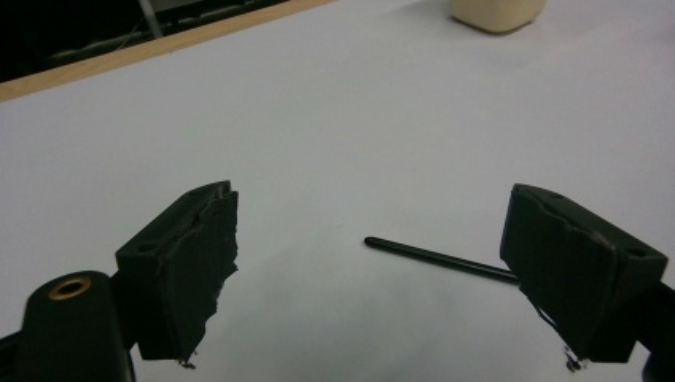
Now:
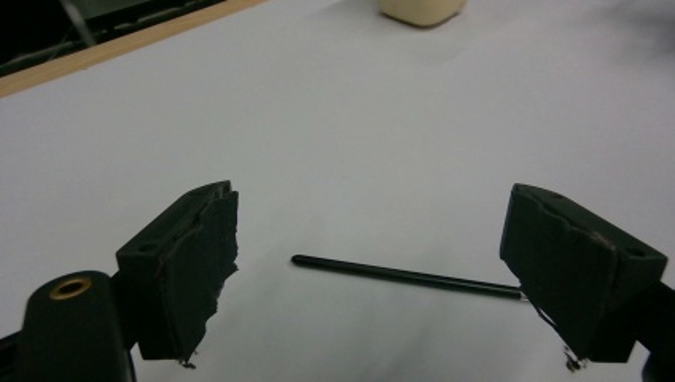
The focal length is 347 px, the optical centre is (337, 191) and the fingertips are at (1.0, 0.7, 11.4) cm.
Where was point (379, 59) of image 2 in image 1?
[449, 62]
